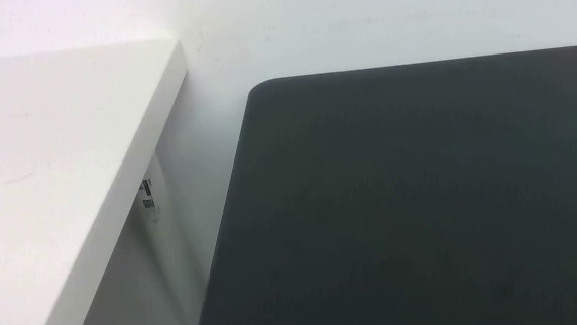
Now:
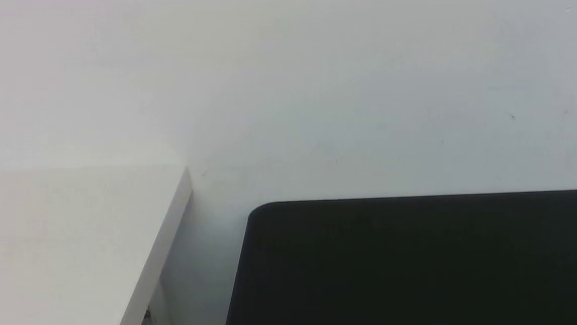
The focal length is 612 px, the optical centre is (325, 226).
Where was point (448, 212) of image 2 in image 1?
[461, 79]
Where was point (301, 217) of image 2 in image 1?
[303, 91]
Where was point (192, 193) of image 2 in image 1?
[186, 72]
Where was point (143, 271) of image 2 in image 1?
[136, 137]
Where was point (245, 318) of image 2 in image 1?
[246, 183]
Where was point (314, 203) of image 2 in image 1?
[317, 78]
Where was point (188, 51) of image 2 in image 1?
out of view
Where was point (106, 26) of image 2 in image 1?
out of view
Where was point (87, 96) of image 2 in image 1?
out of view
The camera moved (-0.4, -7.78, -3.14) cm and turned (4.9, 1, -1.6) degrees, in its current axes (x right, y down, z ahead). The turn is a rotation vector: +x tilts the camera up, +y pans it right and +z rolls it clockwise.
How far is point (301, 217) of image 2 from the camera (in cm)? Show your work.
Same point in image 1: (303, 91)
Lens distortion: small
Corrected for the turn = (303, 91) rotated by (-4.9, -1, 1.6) degrees = (296, 144)
Disparity in y = 144 - 217 = -73 px
Pixels from centre = 144 - 226 = -82 px
Depth = (focal length × move down - pixels from centre × move ahead) / disparity = (612 × (-7.78) - (-82) × (-3.14)) / (-73) = (-4761.36 - 257.48) / (-73) = -5018.84 / (-73) = 68.8 cm
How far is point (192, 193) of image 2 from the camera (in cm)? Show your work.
Same point in image 1: (186, 72)
Lens distortion: small
Corrected for the turn = (186, 72) rotated by (-4.9, -1, 1.6) degrees = (181, 122)
Disparity in y = 122 - 193 = -71 px
Pixels from centre = 122 - 226 = -104 px
Depth = (focal length × move down - pixels from centre × move ahead) / disparity = (612 × (-7.78) - (-104) × (-3.14)) / (-71) = (-4761.36 - 326.56) / (-71) = -5087.92 / (-71) = 71.7 cm
